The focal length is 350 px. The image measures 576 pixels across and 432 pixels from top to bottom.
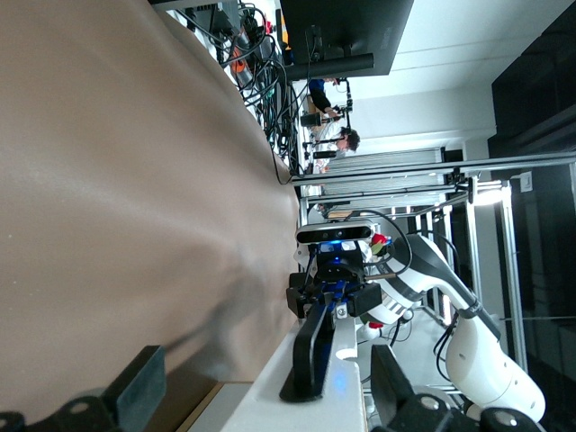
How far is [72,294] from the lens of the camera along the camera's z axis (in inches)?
10.04

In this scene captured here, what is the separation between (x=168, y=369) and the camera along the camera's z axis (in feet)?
1.274

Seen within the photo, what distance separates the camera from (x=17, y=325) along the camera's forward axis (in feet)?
0.694

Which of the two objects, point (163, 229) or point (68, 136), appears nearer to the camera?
point (68, 136)

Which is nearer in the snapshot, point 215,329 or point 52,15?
point 52,15

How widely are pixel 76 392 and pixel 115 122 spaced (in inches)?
8.84

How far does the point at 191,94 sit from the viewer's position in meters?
0.491

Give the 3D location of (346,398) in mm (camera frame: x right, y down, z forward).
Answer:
(35, 110, 215)

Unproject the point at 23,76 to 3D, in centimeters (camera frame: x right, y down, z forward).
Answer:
(-17.3, -9.3, 22.4)

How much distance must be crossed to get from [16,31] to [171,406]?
37.2 centimetres

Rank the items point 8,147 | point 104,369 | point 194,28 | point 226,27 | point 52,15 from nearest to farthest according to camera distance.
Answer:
point 8,147 < point 52,15 < point 104,369 < point 194,28 < point 226,27

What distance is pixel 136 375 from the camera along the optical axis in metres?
0.123

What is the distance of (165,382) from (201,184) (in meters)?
0.395

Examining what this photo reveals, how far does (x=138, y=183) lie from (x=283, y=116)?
36.43 inches

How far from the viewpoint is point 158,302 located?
37.6 centimetres

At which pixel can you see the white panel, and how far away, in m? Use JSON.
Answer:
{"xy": [263, 407], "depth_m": 0.205}

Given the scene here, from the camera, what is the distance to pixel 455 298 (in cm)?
62.4

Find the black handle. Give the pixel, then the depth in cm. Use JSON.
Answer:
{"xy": [310, 346], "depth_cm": 23.3}

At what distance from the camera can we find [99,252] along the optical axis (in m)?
0.286
